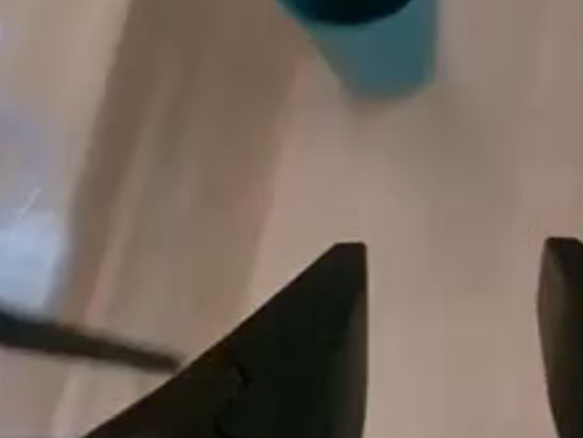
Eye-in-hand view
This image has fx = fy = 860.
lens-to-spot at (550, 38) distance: 48 centimeters
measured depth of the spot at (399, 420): 45 centimeters
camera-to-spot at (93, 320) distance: 51 centimeters
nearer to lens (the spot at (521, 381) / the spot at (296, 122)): The spot at (521, 381)
